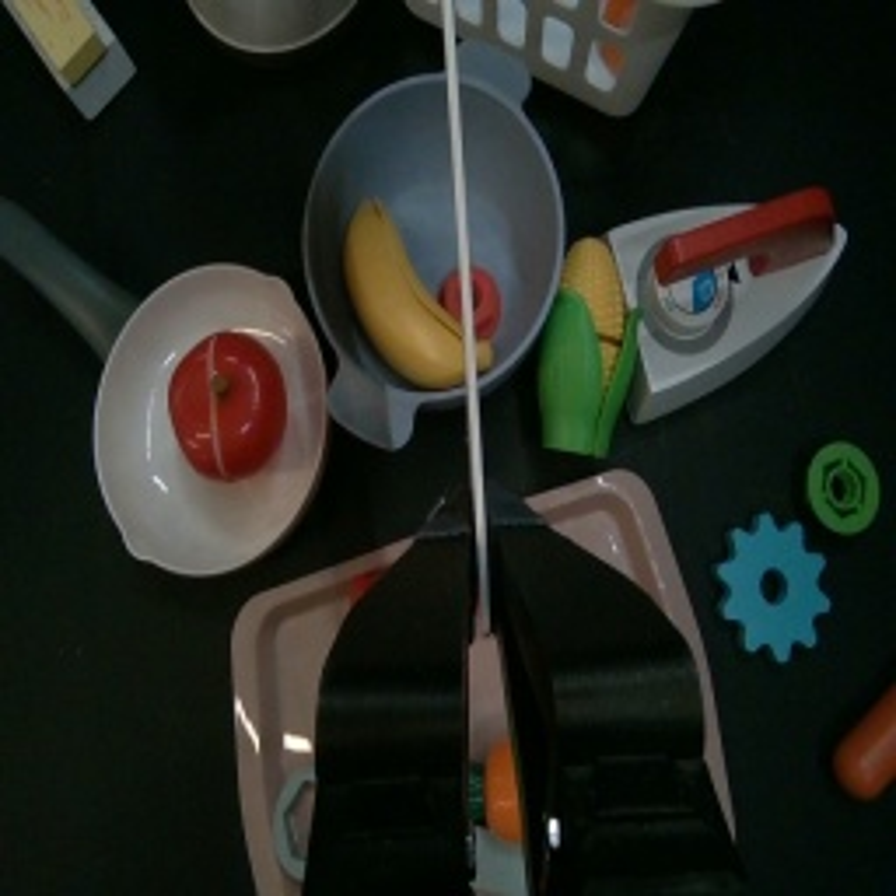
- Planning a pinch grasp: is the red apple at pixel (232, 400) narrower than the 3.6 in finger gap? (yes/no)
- yes
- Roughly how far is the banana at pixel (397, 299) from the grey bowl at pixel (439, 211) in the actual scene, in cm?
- approx. 6.1 cm
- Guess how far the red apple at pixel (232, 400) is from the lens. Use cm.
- approx. 26.0 cm
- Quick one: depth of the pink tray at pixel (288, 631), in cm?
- approx. 28.6 cm
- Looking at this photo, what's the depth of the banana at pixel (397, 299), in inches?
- approx. 10.9 in
